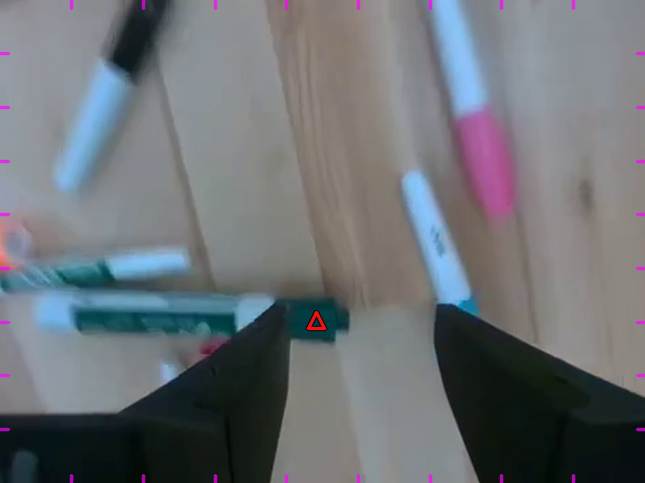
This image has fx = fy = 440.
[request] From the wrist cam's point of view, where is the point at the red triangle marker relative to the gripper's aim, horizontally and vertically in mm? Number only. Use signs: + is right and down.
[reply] -12, 26
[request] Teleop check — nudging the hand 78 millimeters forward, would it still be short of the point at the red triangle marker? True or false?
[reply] false
